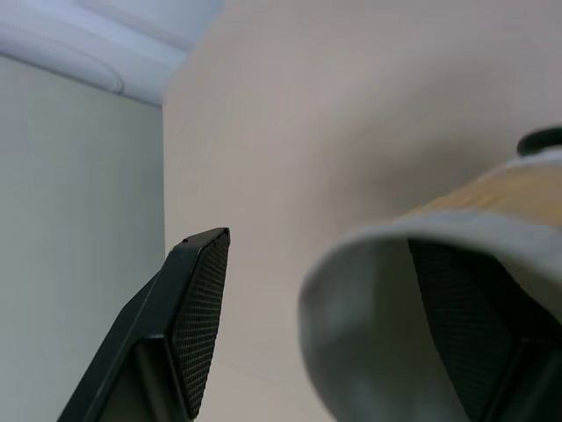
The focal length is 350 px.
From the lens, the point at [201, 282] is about 7.2 cm away.
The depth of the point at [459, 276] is 7.0 cm.
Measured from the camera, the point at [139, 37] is 66.7 cm away.
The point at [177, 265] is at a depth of 7.0 cm.
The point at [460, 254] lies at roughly 7.2 cm from the camera.
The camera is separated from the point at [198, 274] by 7.0 cm.
